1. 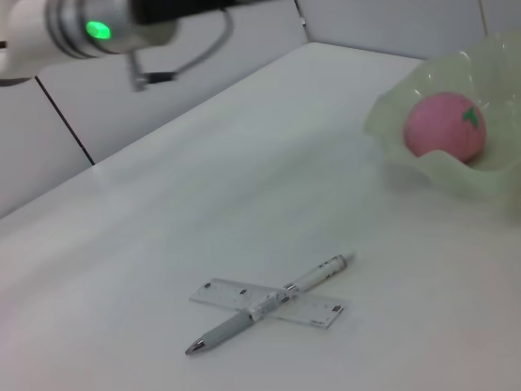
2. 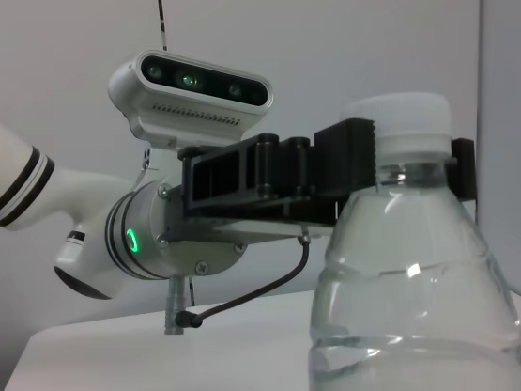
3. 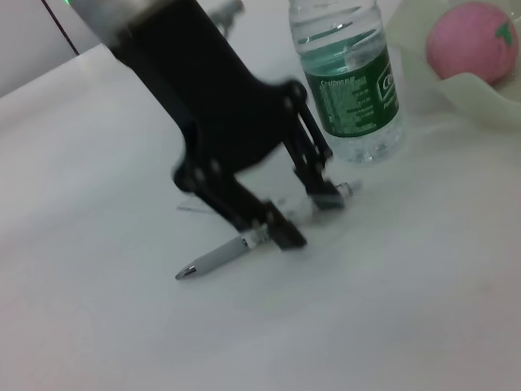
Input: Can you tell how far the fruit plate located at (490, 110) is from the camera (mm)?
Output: Around 386 mm.
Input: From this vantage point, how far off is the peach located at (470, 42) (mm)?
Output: Around 413 mm.
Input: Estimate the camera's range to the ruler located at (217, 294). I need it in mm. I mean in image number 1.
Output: Around 481 mm.
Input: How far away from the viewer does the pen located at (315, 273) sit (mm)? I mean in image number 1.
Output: Around 441 mm.
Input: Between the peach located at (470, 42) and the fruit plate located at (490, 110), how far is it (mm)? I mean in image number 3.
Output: Around 60 mm.
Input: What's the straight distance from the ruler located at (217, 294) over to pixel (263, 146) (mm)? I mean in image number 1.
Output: Around 255 mm.
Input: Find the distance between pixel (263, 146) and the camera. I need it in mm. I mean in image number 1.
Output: Around 688 mm.
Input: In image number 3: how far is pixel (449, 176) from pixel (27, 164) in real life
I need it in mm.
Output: Around 438 mm.
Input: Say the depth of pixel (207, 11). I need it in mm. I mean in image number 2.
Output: Around 665 mm.
